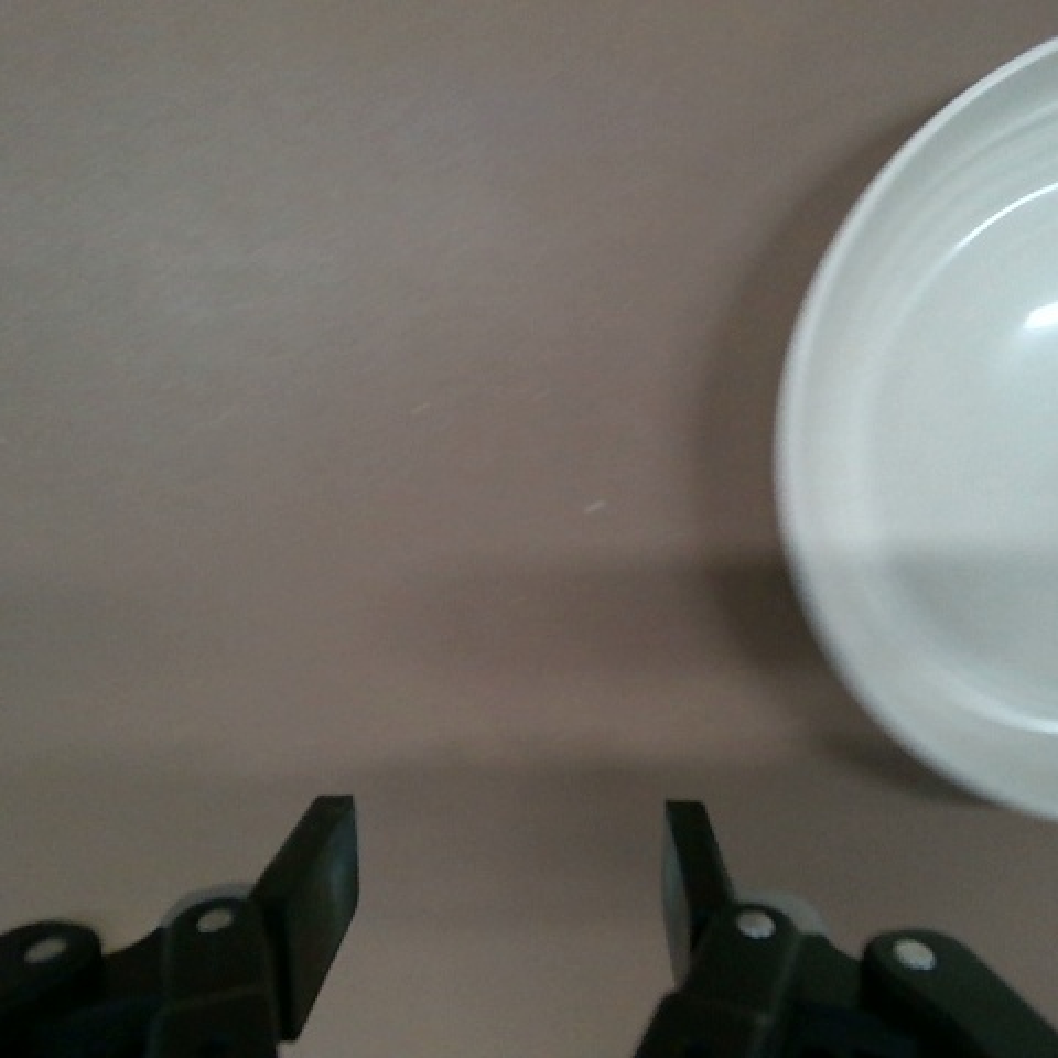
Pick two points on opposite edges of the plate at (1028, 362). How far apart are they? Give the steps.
Physical size ≈ 18.1 cm
Edge pixels: (1022, 56), (1022, 807)
Apparent size = 807 − 56 = 751 px
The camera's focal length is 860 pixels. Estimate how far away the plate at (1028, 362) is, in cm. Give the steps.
Depth = focal length × physical size ÷ apparent size = 860 × 18.1 ÷ 751 = 20.7 cm
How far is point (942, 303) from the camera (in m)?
0.217
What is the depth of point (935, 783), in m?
0.241
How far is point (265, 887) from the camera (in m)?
0.124
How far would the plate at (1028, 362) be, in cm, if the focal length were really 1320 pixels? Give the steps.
Depth = focal length × physical size ÷ apparent size = 1320 × 18.1 ÷ 751 = 31.8 cm
